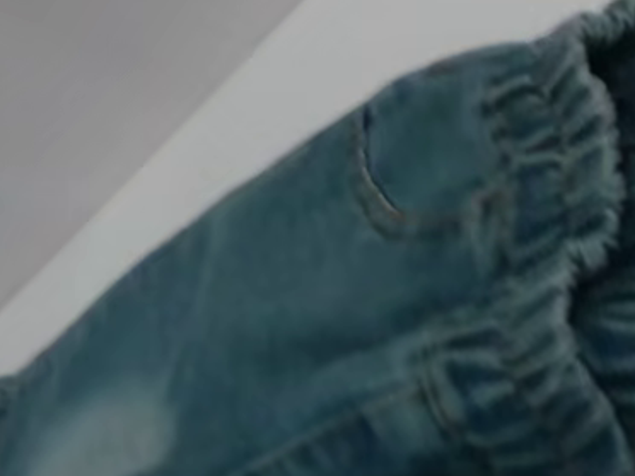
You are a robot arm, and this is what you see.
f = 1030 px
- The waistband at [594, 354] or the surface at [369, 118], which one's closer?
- the waistband at [594, 354]
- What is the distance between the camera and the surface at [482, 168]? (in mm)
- around 308mm
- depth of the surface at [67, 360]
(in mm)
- around 551mm
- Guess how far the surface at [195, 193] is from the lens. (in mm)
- around 517mm
